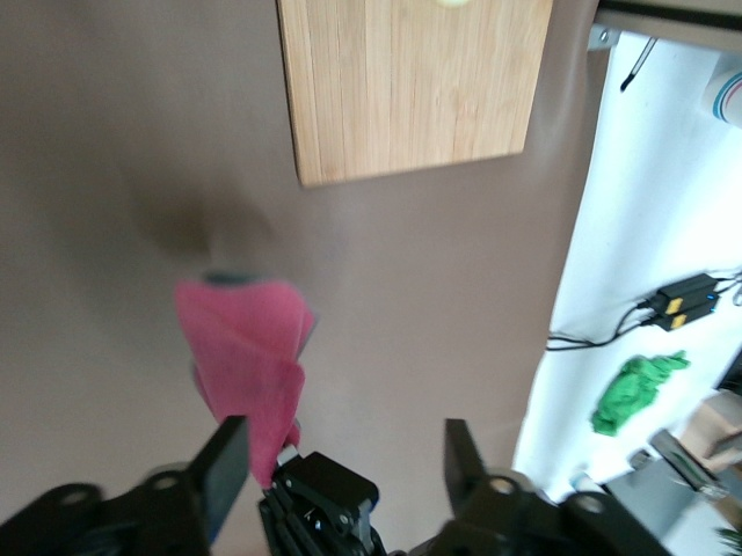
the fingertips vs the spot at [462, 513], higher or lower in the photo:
higher
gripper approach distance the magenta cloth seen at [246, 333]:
13.9 centimeters
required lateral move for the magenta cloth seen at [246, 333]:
left
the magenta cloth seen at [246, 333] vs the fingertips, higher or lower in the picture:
higher
